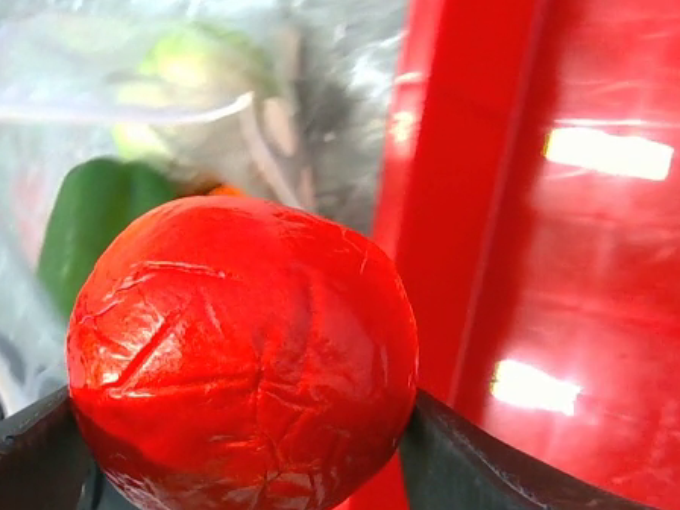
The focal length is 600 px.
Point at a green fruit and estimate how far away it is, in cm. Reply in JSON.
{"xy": [105, 192], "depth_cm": 29.5}
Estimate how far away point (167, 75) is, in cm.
30.7
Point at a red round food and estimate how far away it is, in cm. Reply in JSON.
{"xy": [243, 336], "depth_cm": 10.8}
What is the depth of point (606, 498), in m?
0.080
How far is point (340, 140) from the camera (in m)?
0.334
